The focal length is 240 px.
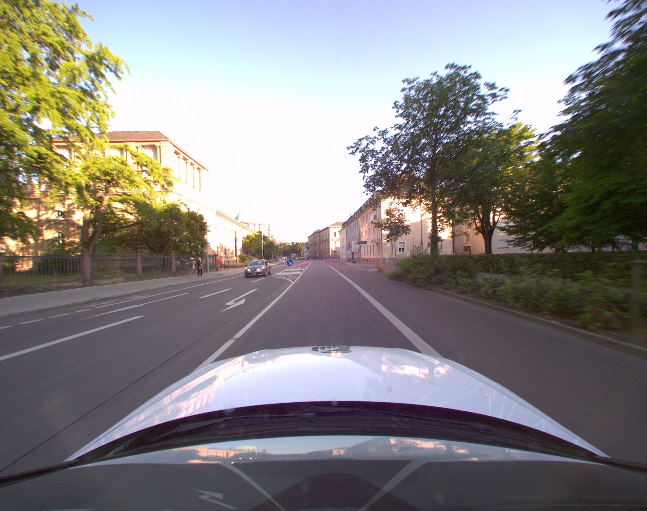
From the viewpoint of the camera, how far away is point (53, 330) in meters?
5.85

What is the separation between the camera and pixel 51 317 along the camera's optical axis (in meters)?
7.65

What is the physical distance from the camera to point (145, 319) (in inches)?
258

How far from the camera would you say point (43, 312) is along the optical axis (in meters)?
8.72

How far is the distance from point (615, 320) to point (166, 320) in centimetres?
1005

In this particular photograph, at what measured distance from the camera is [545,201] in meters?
16.4

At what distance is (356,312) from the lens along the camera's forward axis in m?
6.60

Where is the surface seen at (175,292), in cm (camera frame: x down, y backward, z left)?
(201, -1277, 805)

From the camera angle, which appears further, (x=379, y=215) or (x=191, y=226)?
(x=379, y=215)

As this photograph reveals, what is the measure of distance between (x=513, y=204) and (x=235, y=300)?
20.2 metres

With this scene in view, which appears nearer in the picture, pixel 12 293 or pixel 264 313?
pixel 264 313

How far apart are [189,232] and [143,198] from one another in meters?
4.71

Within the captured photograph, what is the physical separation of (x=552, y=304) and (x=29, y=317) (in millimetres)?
15016

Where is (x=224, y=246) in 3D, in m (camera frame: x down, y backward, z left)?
(-1.43, -49.27, 21.00)

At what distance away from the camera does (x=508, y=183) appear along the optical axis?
10.1 metres

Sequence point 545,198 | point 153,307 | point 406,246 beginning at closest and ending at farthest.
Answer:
point 153,307, point 545,198, point 406,246

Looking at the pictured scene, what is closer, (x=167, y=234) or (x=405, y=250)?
(x=167, y=234)

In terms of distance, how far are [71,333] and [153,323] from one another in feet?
5.17

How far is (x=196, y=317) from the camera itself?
641 cm

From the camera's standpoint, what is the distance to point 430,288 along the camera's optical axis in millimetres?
10885

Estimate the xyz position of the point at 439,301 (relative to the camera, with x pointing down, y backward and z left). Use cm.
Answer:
(156, -812, -373)

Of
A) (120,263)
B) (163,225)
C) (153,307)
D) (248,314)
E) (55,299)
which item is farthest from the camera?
(120,263)

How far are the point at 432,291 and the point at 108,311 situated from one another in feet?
39.9
